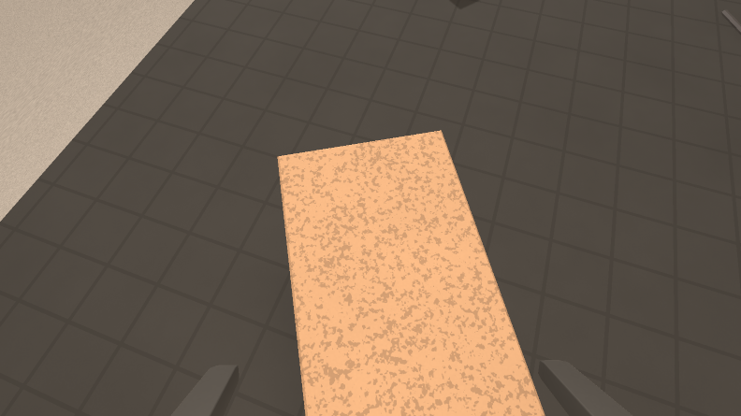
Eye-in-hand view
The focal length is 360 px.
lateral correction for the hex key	right
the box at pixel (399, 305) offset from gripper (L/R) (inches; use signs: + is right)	0.2
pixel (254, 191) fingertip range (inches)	6.6
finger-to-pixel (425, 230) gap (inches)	1.9
